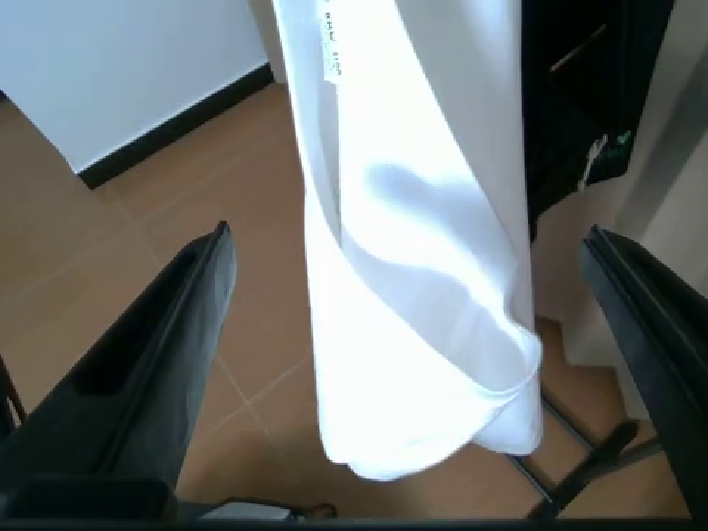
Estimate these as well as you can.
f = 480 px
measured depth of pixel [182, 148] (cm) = 189
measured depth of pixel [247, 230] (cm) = 169
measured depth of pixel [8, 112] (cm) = 206
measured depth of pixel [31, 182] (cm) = 184
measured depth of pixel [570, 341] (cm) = 123
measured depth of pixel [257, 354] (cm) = 145
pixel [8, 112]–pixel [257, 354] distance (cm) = 161
